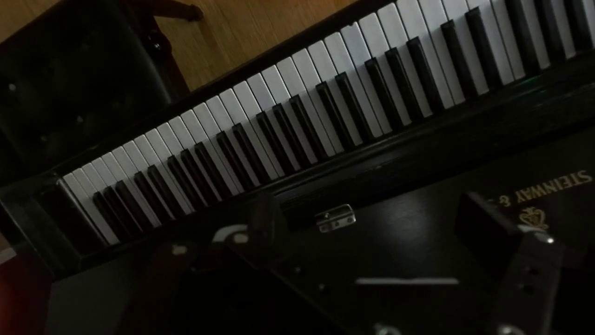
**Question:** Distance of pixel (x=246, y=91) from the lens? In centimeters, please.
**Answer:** 47.4 centimeters.

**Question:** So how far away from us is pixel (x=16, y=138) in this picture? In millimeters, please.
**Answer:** 925 millimeters.

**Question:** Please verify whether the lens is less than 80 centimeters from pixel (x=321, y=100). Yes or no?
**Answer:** Yes.

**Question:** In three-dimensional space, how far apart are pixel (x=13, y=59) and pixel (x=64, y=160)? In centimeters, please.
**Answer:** 46.3 centimeters.

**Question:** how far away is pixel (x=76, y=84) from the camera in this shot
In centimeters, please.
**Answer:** 83.6 centimeters.

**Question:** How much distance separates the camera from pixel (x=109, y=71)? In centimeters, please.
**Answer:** 80.8 centimeters.

